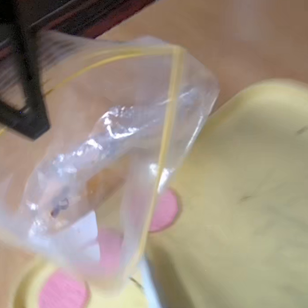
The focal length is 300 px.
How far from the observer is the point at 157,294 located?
0.20 m

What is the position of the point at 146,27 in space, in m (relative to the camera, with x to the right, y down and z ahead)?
(-0.017, -0.175, 0.479)

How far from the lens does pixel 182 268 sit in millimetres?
219

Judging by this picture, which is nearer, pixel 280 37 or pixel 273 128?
pixel 273 128

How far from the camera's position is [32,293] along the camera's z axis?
8.68 inches

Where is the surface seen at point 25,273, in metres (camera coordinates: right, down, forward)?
(-0.107, 0.093, 0.227)

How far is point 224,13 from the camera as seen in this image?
1.467 feet

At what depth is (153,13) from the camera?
1.652 ft

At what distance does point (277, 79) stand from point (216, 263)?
0.644ft

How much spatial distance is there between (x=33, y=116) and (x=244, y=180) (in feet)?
0.58

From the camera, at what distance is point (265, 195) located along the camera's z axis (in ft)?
0.82

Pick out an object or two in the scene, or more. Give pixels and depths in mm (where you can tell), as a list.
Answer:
- clear bag (98, 165)
- yellow tray (287, 204): 242 mm

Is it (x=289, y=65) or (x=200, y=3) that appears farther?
(x=200, y=3)

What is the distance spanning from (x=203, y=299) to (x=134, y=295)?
0.05 metres

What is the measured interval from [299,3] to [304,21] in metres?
0.04

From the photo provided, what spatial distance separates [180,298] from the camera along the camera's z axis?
205mm

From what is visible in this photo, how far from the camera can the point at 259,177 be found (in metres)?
0.26
